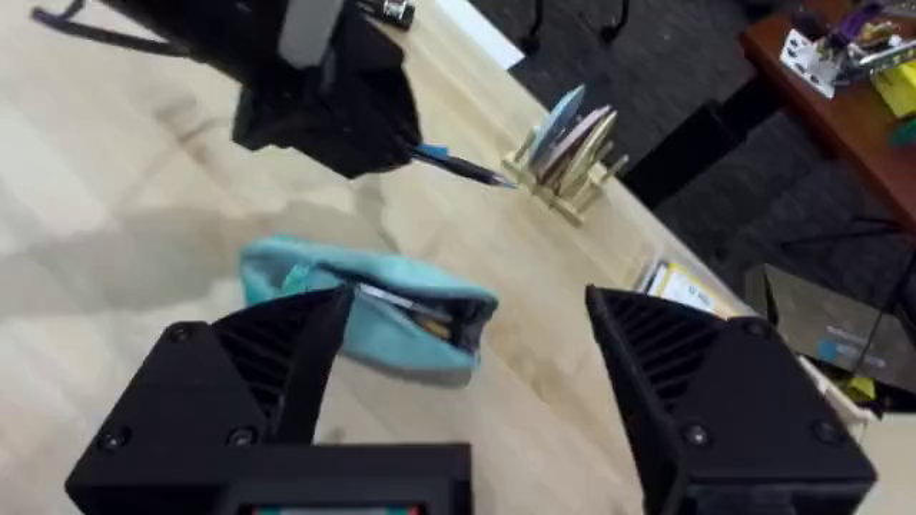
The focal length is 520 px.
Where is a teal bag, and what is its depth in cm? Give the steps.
Location: (291, 265)
Endpoints: (241, 264), (478, 341)
Span in the image = √((478 − 241)² + (341 − 264)²) = 249 px
Actual span ≈ 22.4 cm
Depth = focal length × actual span / span in the image = 520 × 22.4 / 249 = 46.8 cm
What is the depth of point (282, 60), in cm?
25.6
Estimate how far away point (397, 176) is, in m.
0.596
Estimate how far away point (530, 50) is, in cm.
216.7
